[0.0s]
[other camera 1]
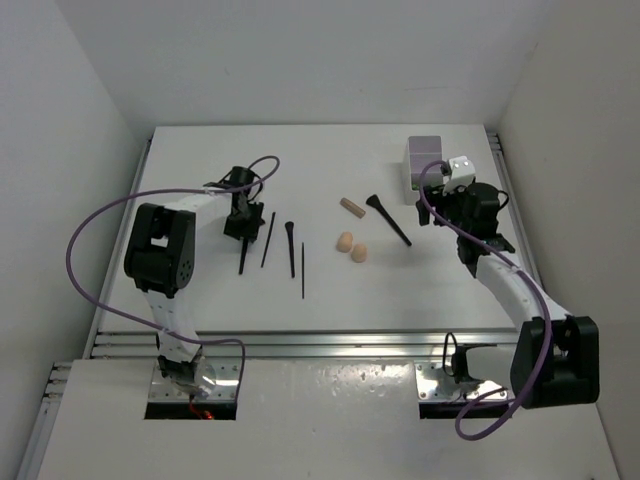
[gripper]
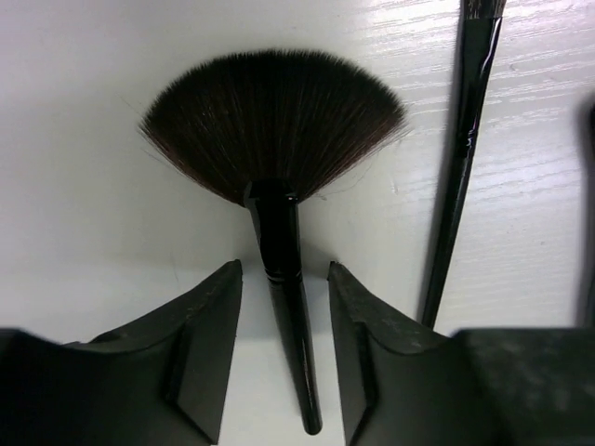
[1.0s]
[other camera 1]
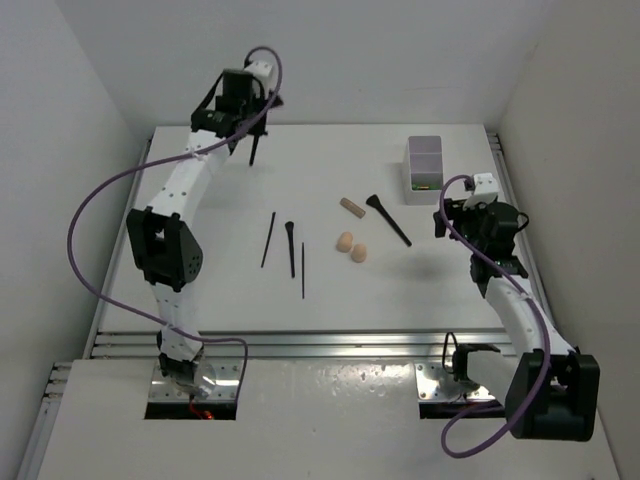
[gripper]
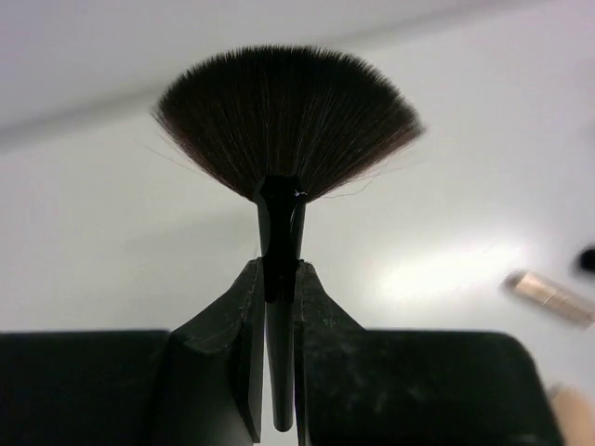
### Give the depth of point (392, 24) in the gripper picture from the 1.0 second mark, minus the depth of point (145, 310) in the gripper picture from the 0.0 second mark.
0.253 m.

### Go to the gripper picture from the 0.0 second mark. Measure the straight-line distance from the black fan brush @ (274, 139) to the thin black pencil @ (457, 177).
Approximately 0.063 m.

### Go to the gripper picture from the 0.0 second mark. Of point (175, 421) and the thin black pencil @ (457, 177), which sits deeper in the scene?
The thin black pencil @ (457, 177).

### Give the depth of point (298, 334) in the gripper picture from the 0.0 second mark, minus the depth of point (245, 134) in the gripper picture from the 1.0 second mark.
0.043 m.

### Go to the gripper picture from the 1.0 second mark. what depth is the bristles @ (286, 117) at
Approximately 0.108 m.

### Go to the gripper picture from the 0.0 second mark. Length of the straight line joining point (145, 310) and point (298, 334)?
Approximately 0.072 m.

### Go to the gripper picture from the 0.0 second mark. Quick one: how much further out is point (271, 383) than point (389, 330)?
Approximately 0.110 m.

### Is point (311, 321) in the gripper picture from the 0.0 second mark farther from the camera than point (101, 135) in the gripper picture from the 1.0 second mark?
No.

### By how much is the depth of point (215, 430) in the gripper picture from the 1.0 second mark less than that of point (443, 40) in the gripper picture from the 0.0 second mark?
0.040 m.

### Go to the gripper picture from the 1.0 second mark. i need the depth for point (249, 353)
Approximately 0.085 m.

